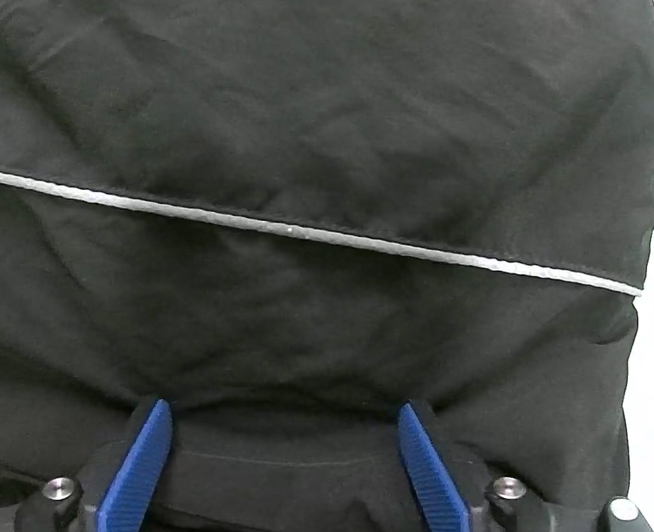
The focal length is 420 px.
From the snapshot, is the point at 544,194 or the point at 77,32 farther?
the point at 544,194

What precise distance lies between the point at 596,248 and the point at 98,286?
5.62 inches

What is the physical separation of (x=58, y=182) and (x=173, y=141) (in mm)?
34

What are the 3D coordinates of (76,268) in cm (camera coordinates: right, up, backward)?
(-6.6, 0.0, -9.8)

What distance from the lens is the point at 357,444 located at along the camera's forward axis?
0.376ft

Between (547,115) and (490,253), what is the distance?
0.041 meters

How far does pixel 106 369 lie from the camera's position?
0.350 ft

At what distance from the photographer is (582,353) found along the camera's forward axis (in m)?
0.115

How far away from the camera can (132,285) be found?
101 millimetres

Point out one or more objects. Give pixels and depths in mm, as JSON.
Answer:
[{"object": "large black hooded jacket", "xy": [263, 113], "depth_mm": 91}]

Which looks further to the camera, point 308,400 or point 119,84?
point 308,400

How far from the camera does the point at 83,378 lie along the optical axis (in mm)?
103

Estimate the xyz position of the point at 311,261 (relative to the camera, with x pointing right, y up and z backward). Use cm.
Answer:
(-0.4, 0.1, -10.5)

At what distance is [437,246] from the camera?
0.106 metres

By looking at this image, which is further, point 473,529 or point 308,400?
point 308,400

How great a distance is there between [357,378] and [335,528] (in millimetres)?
42

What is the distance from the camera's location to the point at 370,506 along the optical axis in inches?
3.99

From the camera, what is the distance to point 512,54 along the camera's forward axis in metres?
0.092
